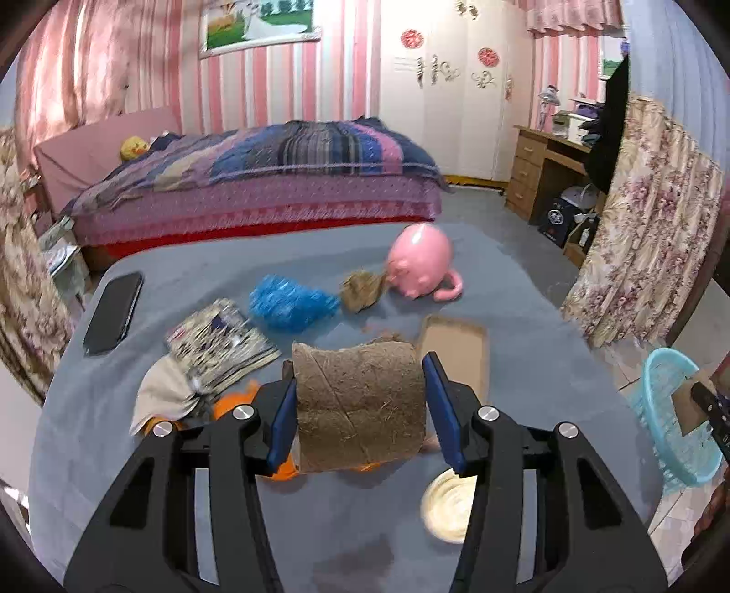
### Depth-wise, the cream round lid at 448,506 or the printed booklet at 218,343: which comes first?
The closer one is the cream round lid.

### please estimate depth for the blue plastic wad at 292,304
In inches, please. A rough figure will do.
Roughly 11 in from the viewpoint.

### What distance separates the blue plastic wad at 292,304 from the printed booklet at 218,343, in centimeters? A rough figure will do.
Around 9 cm, point to point.

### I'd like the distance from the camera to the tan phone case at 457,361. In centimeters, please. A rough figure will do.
It's roughly 27 cm from the lens.

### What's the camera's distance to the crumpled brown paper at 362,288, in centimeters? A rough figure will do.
Approximately 31 cm.

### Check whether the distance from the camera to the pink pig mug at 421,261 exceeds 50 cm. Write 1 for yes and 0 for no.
0

